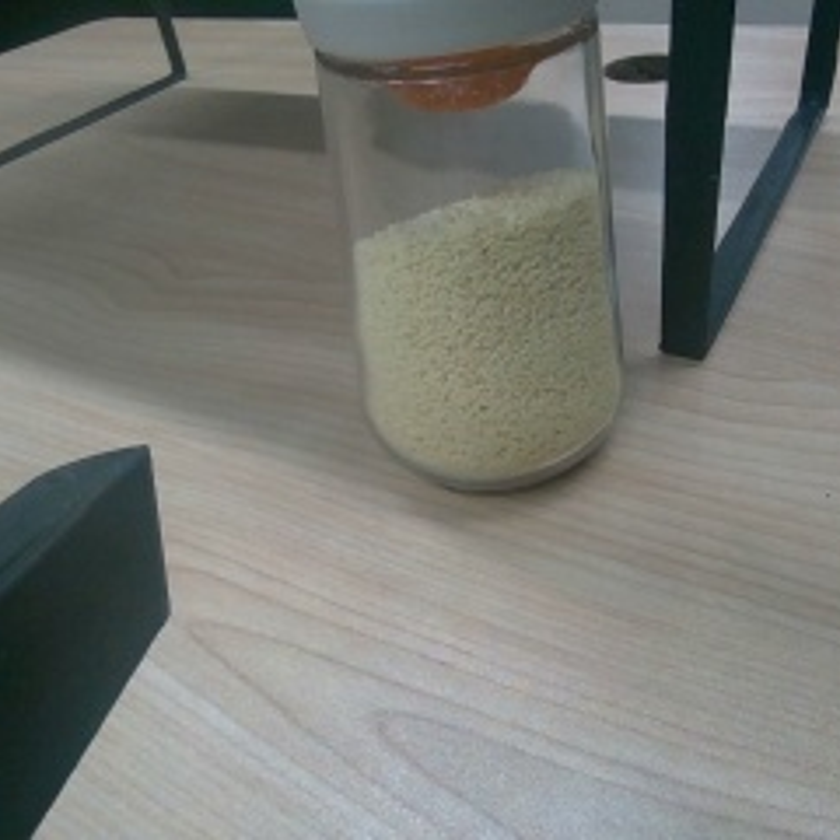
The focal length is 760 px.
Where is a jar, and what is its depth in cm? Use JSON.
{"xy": [460, 78], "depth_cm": 12.5}
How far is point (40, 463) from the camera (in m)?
0.212
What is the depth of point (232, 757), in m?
0.140
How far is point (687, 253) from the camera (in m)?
0.192
